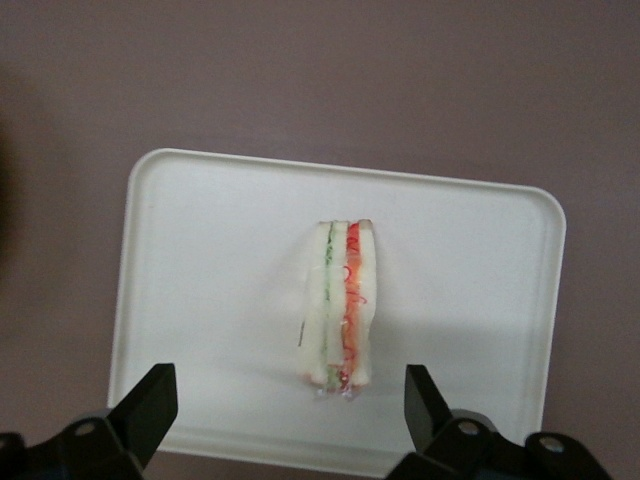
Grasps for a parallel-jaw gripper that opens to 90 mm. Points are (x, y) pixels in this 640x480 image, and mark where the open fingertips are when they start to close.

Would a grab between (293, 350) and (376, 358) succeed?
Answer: Yes

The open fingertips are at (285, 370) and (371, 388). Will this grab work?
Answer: No

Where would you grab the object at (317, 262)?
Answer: [[292, 304], [385, 313]]

